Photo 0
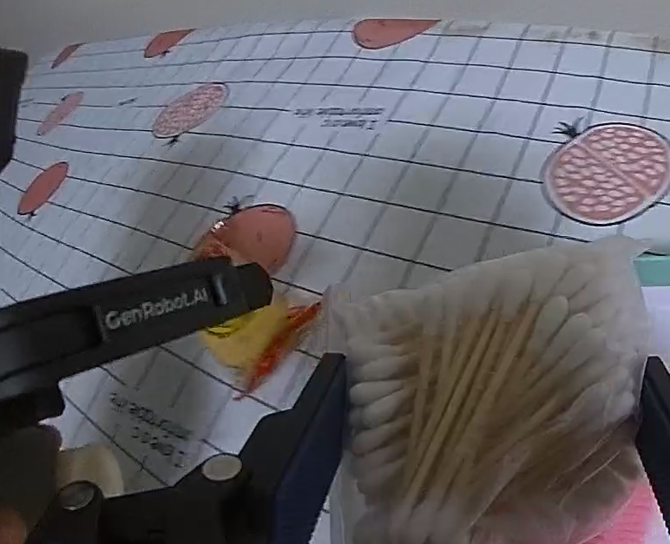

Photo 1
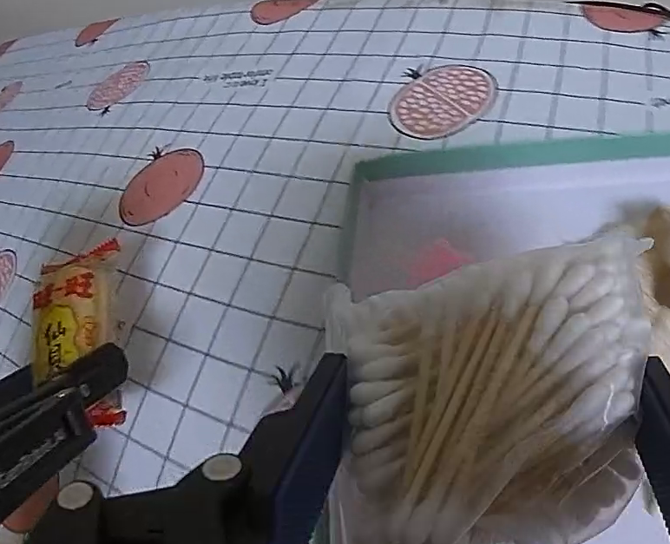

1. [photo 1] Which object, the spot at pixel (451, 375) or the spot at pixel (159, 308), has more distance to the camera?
The spot at pixel (159, 308) is the farther one.
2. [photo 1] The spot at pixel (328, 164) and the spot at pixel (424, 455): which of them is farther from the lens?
The spot at pixel (328, 164) is further.
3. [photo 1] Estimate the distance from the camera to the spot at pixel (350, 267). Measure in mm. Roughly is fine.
263 mm.
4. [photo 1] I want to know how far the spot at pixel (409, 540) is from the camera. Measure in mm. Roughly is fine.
Close to 100 mm.
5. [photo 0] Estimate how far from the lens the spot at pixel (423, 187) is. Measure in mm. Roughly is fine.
Its depth is about 265 mm.
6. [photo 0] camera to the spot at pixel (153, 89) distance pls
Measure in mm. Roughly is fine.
Depth: 465 mm.
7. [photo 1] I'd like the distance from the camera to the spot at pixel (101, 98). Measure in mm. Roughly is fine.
The camera is 458 mm from the spot at pixel (101, 98).
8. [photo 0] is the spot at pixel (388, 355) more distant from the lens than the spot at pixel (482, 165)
no
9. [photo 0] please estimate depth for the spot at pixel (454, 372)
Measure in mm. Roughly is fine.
About 108 mm.
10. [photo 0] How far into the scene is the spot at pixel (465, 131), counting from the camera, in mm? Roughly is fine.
277 mm.
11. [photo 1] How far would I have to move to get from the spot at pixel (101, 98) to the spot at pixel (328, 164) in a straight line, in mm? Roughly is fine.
Just about 285 mm.
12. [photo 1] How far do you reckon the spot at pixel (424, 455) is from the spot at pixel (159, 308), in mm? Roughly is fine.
Roughly 229 mm in a straight line.
